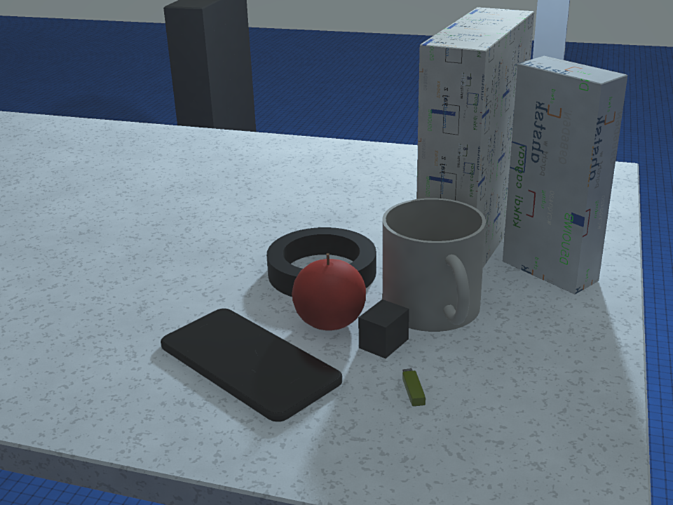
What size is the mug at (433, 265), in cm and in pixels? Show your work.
True size ≈ 12.6 cm
Endpoints: (433, 198), (433, 331)
Size in the image = 331 − 198 = 133 px
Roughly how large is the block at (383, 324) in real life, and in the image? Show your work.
True size ≈ 5.0 cm
Endpoints: (382, 357), (384, 300)
Size in the image = √((384 − 382)² + (357 − 300)²) = 57 px
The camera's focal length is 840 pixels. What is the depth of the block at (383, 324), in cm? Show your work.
Distance from the camera = focal length × true size / size in the image = 840 × 5.0 / 57 = 73.7 cm
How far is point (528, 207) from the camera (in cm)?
80.0
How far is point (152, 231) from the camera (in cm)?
93.1
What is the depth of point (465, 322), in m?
0.747
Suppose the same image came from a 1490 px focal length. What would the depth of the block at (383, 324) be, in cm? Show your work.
Distance from the camera = focal length × true size / size in the image = 1490 × 5.0 / 57 = 130.7 cm
